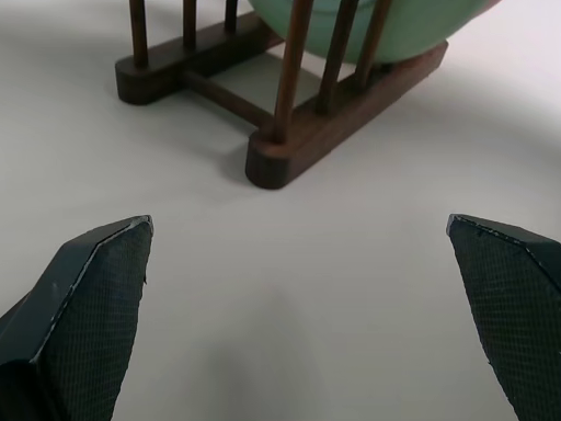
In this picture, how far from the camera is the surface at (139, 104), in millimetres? 234 millimetres
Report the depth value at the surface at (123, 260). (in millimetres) 84 millimetres
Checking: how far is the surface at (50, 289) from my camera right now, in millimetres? 64 millimetres
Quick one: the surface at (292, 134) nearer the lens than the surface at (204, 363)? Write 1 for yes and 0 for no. 0
